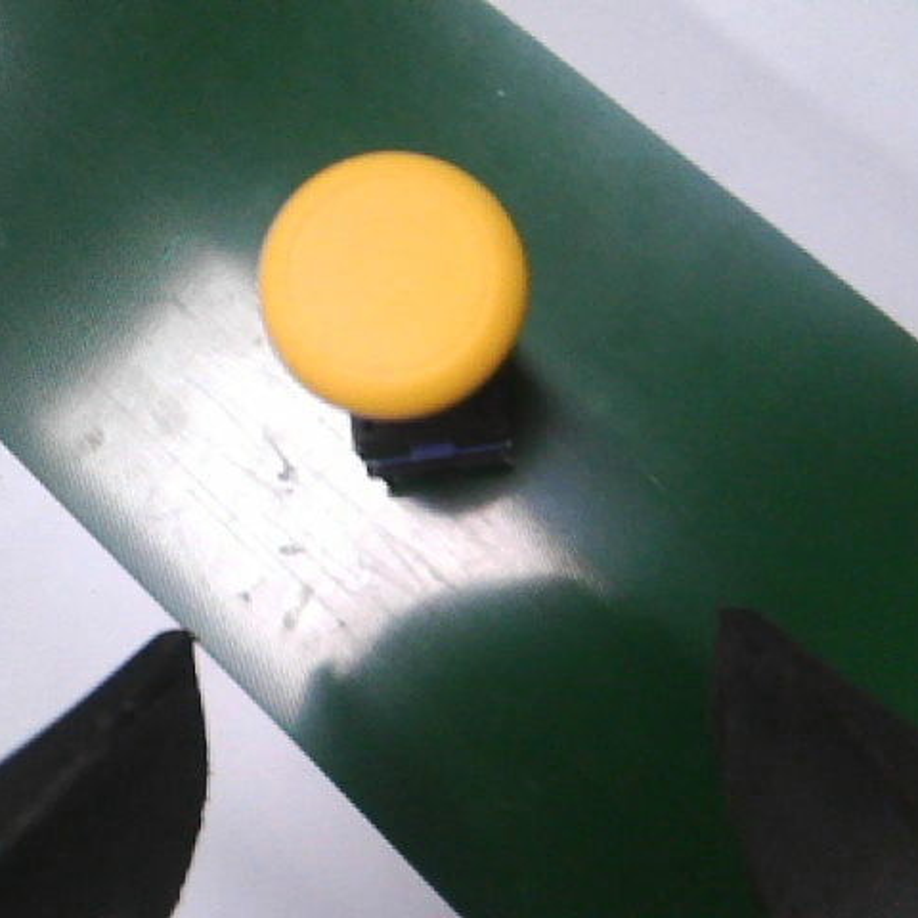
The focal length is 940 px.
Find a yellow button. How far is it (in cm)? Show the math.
Pixel: (393, 266)
Edge pixels: (393, 152), (393, 419)
Span in the image = 419 - 152 = 267 px
Actual span ≈ 3.7 cm
Distance = focal length · actual span / span in the image = 940 · 3.7 / 267 = 13.0 cm
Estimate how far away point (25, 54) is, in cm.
22.3
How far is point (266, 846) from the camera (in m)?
0.254
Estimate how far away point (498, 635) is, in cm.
19.1
